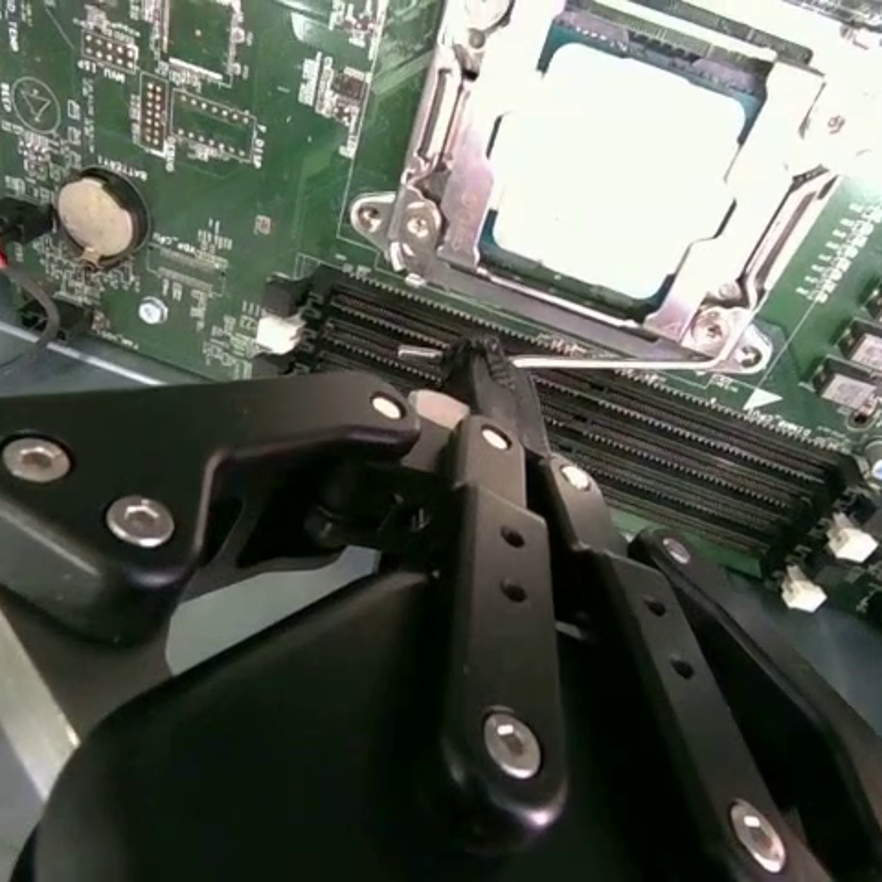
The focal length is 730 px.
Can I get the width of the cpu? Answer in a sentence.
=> The span of the cpu from edge to edge is 48 millimeters.
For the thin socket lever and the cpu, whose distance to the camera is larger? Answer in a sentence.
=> Between the thin socket lever and the cpu, the one lying at greater depth is the thin socket lever.
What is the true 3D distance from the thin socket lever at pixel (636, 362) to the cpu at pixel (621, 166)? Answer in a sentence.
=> Between the thin socket lever and the cpu, the distance is 49 millimeters.
